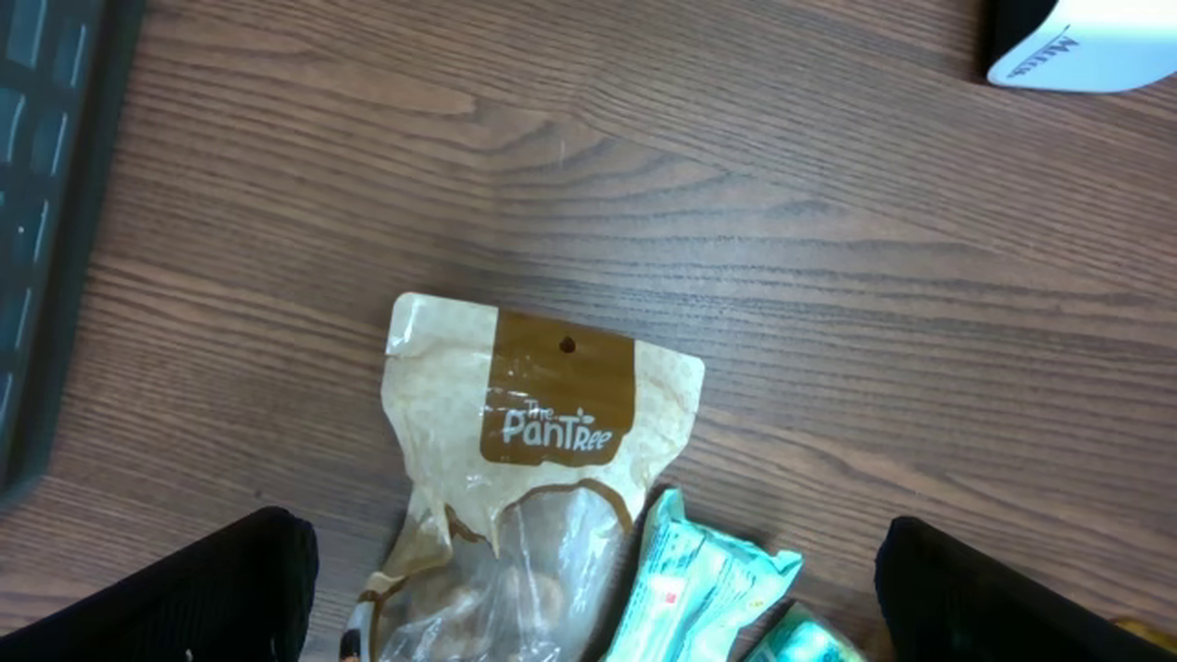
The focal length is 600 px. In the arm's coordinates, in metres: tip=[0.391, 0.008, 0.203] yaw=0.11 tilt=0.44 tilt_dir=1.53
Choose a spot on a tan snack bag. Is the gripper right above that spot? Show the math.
Tan snack bag: at (543, 414)
Going straight down, the gripper lands at: (559, 405)
Offset right in the image ≈ -0.006 m
Offset up in the image ≈ -0.003 m
Image right, in the arm's axes = (cos(yaw), sin(yaw)) = (cos(0.11), sin(0.11)) = (0.994, 0.110)
Image up, in the arm's axes = (-sin(yaw), cos(yaw)) = (-0.110, 0.994)
Move = offset right * image right + offset up * image up = -0.006 * (0.994, 0.110) + (-0.003) * (-0.110, 0.994) = (-0.006, -0.004) m
Goal = tip + move = (0.391, 0.008) + (-0.006, -0.004) = (0.385, 0.004) m
Distance to move = sqrt((-0.006)^2 + (-0.004)^2) = 0.007 m
Lined up (within 0.02 m)? 0.007 < 0.02, so yes
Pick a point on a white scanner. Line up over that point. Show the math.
White scanner: at (1085, 46)
Going straight down, the gripper lands at: (559, 405)
Offset right in the image ≈ 0.241 m
Offset up in the image ≈ 0.166 m
Image right, in the arm's axes = (cos(yaw), sin(yaw)) = (cos(0.11), sin(0.11)) = (0.994, 0.110)
Image up, in the arm's axes = (-sin(yaw), cos(yaw)) = (-0.110, 0.994)
Move = offset right * image right + offset up * image up = 0.241 * (0.994, 0.110) + 0.166 * (-0.110, 0.994) = (0.221, 0.192) m
Goal = tip + move = (0.391, 0.008) + (0.221, 0.192) = (0.612, 0.200) m
Distance to move = sqrt(0.221^2 + 0.192^2) = 0.293 m
Lined up to begin with (within 0.02 m)? 0.293 >= 0.02, so no
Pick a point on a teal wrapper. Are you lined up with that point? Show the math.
Teal wrapper: at (708, 589)
Going straight down, the gripper lands at: (559, 405)
Offset right in the image ≈ 0.072 m
Offset up in the image ≈ -0.088 m
Image right, in the arm's axes = (cos(yaw), sin(yaw)) = (cos(0.11), sin(0.11)) = (0.994, 0.110)
Image up, in the arm's axes = (-sin(yaw), cos(yaw)) = (-0.110, 0.994)
Move = offset right * image right + offset up * image up = 0.072 * (0.994, 0.110) + (-0.088) * (-0.110, 0.994) = (0.081, -0.080) m
Goal = tip + move = (0.391, 0.008) + (0.081, -0.080) = (0.472, -0.072) m
Distance to move = sqrt(0.081^2 + (-0.080)^2) = 0.114 m
Lined up (within 0.02 m)? 0.114 >= 0.02, so no
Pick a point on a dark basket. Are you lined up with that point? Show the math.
Dark basket: at (46, 221)
Going straight down, the gripper lands at: (559, 405)
Offset right in the image ≈ -0.217 m
Offset up in the image ≈ 0.075 m
Image right, in the arm's axes = (cos(yaw), sin(yaw)) = (cos(0.11), sin(0.11)) = (0.994, 0.110)
Image up, in the arm's axes = (-sin(yaw), cos(yaw)) = (-0.110, 0.994)
Move = offset right * image right + offset up * image up = -0.217 * (0.994, 0.110) + 0.075 * (-0.110, 0.994) = (-0.224, 0.051) m
Goal = tip + move = (0.391, 0.008) + (-0.224, 0.051) = (0.167, 0.059) m
Distance to move = sqrt((-0.224)^2 + 0.051^2) = 0.230 m
Lined up (within 0.02 m)? 0.230 >= 0.02, so no
